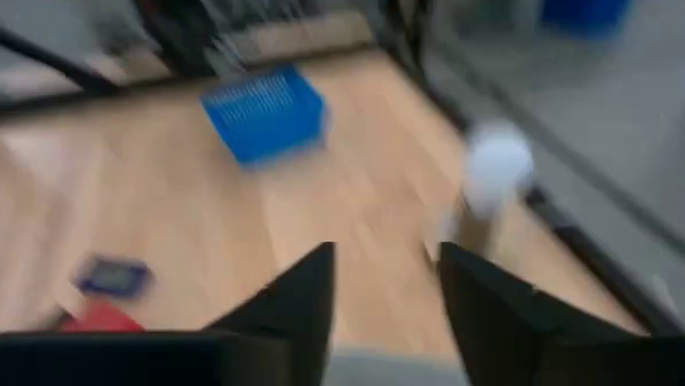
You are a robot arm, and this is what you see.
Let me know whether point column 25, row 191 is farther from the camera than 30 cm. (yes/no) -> yes
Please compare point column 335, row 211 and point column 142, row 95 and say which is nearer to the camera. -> point column 335, row 211
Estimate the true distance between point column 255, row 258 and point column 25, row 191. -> 35.6 cm
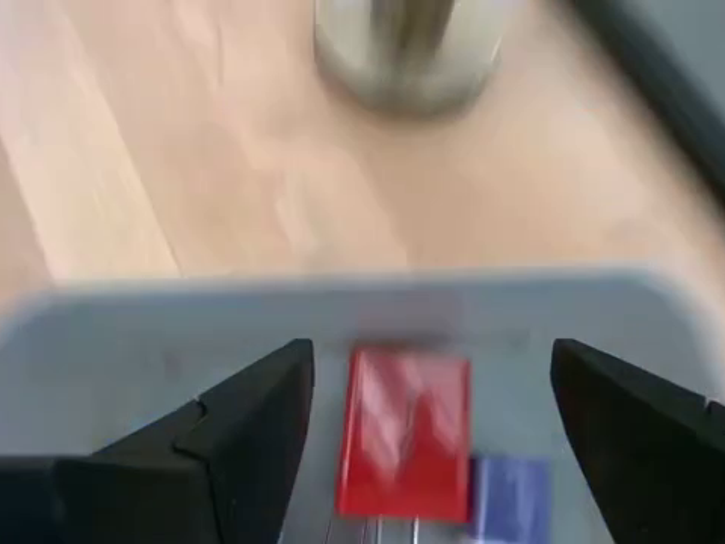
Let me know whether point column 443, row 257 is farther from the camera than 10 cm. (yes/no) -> yes
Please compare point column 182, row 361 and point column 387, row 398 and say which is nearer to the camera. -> point column 387, row 398
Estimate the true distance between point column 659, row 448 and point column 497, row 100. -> 22.8 cm
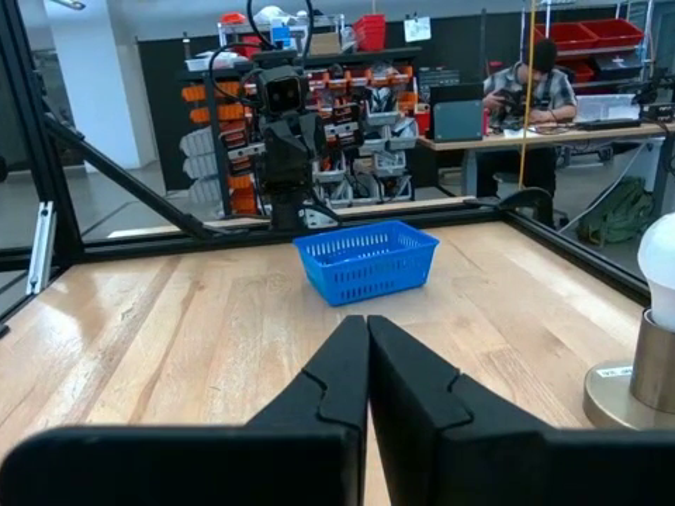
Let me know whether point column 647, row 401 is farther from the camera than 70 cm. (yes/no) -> no
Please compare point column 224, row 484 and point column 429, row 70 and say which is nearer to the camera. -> point column 224, row 484
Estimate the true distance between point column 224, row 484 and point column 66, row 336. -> 56.1 cm
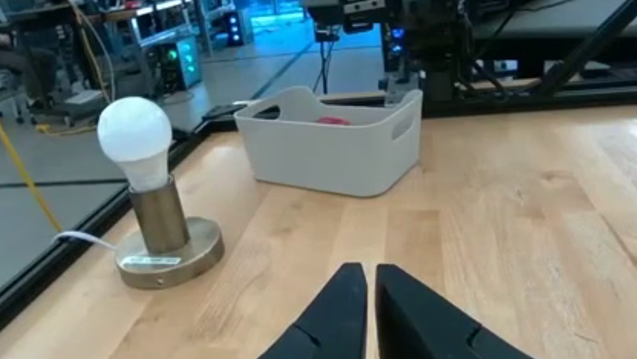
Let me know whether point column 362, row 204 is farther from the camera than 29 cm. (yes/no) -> yes
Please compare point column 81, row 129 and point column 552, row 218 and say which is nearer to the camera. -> point column 552, row 218
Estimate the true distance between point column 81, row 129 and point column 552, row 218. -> 414.8 cm
